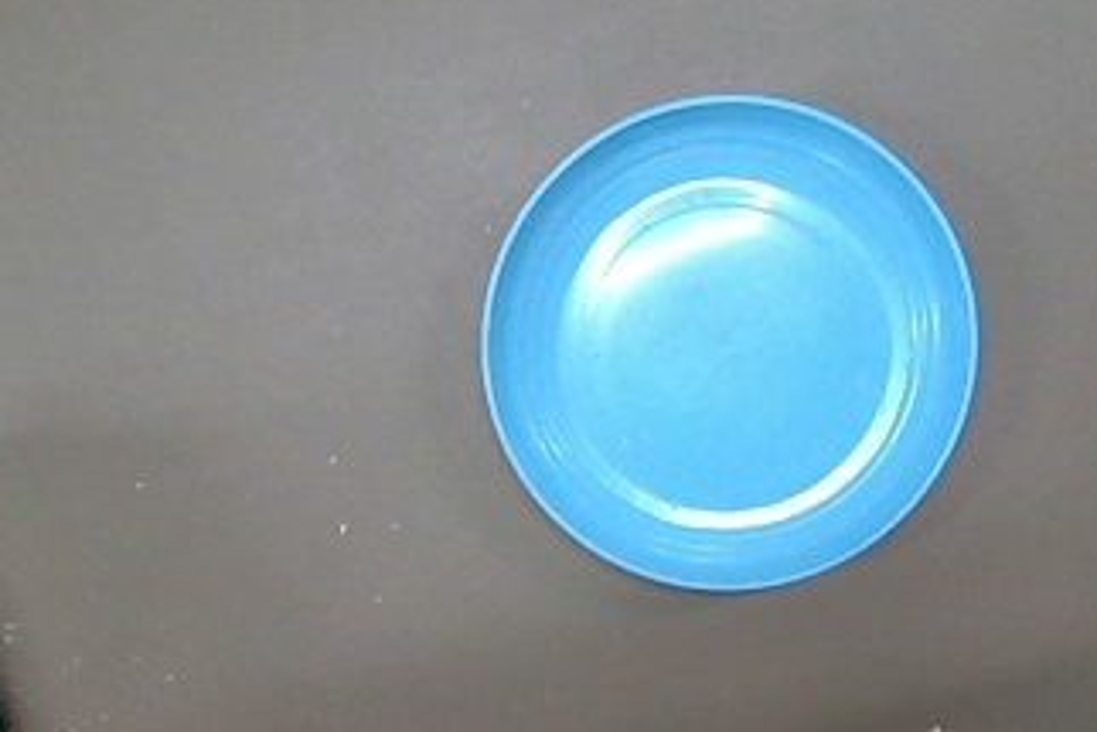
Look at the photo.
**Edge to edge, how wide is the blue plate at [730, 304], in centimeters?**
Roughly 19.9 centimeters.

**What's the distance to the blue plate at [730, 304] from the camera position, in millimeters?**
Roughly 547 millimeters.

